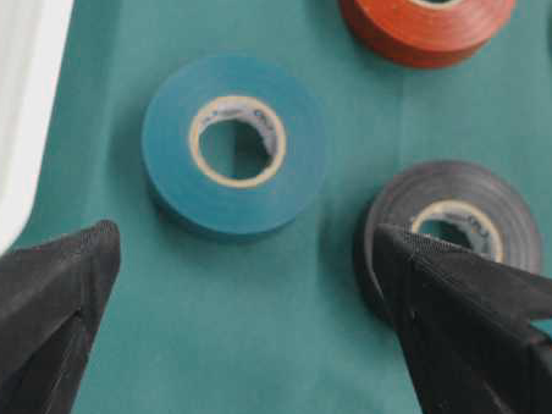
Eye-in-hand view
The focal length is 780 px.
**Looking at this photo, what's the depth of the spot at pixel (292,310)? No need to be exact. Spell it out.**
Thirty centimetres.

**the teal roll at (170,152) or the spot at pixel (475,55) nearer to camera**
The teal roll at (170,152).

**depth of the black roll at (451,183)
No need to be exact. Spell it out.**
Thirty centimetres.

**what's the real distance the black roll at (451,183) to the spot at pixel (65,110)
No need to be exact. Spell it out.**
Fifteen centimetres.

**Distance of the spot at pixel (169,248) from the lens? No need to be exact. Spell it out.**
Twenty-nine centimetres.

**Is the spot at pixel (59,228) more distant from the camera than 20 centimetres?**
Yes.

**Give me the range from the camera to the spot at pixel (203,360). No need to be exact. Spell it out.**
Twenty-nine centimetres.

